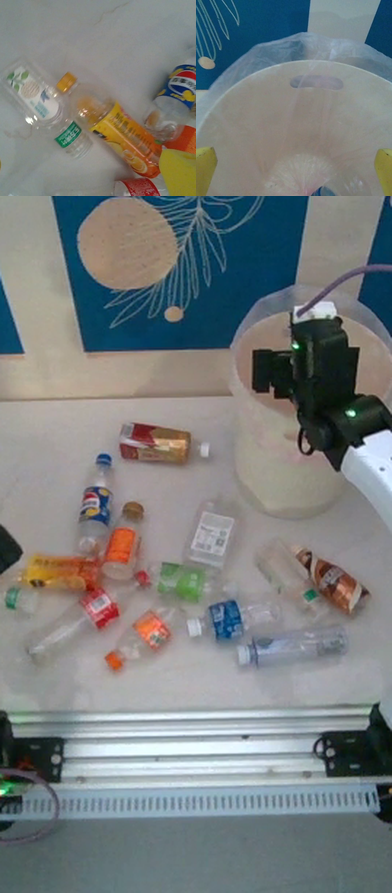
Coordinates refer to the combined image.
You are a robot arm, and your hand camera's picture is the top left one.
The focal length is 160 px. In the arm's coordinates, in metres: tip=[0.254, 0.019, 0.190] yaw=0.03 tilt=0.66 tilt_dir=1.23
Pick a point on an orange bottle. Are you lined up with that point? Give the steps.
Orange bottle: pixel (121, 135)
Where the gripper would land if it went straight down: (53, 138)
Offset right in the picture: about 0.094 m
Offset up in the picture: about 0.003 m
Picture right, in the arm's axes = (cos(yaw), sin(yaw)) = (cos(0.03), sin(0.03)) = (1.000, 0.030)
Picture up, in the arm's axes = (-sin(yaw), cos(yaw)) = (-0.030, 1.000)
Move = offset right * picture right + offset up * picture up = 0.094 * (1.000, 0.030) + 0.003 * (-0.030, 1.000) = (0.094, 0.006) m
Goal = tip + move = (0.254, 0.019) + (0.094, 0.006) = (0.348, 0.025) m
Length of the move = sqrt(0.094^2 + 0.006^2) = 0.094 m
Lined up (within 0.02 m)? 0.094 >= 0.02, so no
